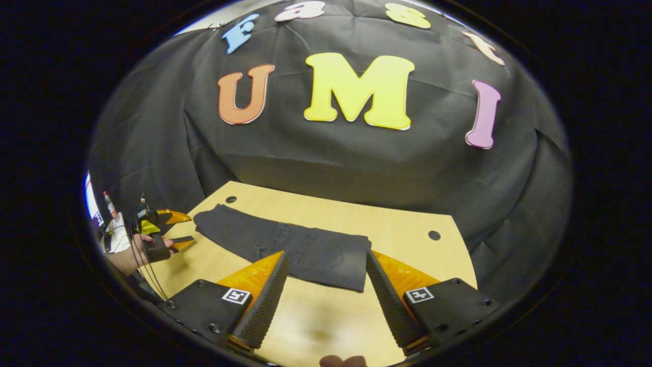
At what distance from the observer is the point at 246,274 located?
0.095m

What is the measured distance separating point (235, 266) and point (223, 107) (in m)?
0.749

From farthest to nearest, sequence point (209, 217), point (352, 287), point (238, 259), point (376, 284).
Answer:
1. point (209, 217)
2. point (238, 259)
3. point (352, 287)
4. point (376, 284)

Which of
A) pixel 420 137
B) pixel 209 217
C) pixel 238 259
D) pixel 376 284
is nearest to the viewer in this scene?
pixel 376 284

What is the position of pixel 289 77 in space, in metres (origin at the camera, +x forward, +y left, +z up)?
(0.450, 0.133, 0.452)

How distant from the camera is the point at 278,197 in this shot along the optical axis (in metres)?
0.699

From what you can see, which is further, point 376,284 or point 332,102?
point 332,102

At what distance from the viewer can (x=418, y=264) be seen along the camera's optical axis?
15.11 inches

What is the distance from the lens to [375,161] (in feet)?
1.750

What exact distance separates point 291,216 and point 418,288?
1.836 feet

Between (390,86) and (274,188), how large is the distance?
0.674 meters

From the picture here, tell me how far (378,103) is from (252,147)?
533 millimetres

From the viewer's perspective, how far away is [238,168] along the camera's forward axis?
0.726 m

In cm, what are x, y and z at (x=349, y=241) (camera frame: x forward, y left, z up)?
(45.7, -6.9, -18.2)

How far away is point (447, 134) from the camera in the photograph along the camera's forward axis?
40.5 cm

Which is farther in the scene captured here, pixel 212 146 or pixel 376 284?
pixel 212 146

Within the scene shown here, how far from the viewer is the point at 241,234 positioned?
46.8cm

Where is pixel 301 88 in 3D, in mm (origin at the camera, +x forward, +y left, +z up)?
(468, 86, 393)

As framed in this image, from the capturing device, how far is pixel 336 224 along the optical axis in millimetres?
565

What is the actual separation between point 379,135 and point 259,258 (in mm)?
559

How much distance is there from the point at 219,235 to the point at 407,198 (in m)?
0.720

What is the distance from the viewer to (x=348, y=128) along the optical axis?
0.504 m

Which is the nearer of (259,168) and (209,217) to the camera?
(209,217)
